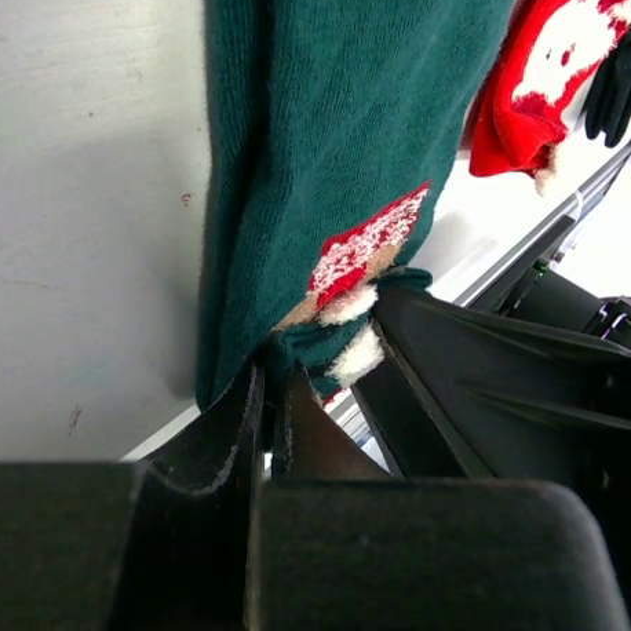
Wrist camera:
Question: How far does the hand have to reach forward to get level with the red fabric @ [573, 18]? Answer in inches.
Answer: around 3.6 inches

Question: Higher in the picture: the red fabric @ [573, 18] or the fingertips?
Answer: the red fabric @ [573, 18]

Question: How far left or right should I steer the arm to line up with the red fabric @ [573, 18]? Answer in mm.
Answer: 89 millimeters to the right

